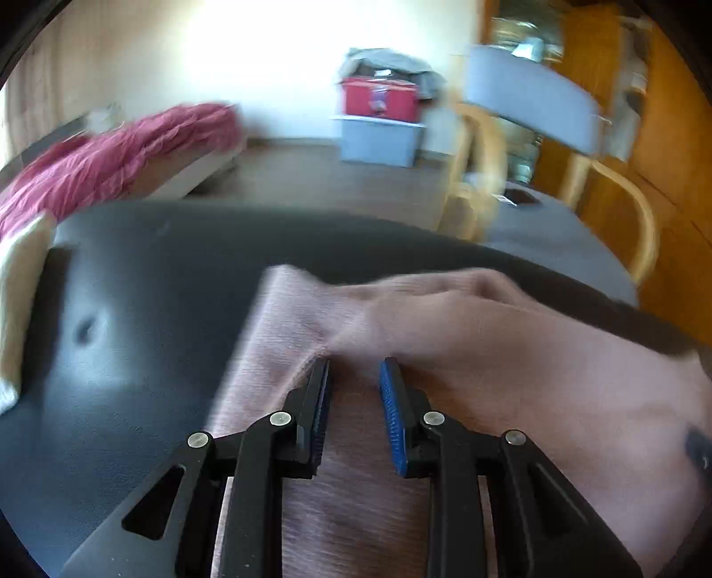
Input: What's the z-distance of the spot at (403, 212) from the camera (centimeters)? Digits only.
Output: 136.6
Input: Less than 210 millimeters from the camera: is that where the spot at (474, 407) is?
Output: Yes.
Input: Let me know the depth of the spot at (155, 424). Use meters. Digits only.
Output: 0.103
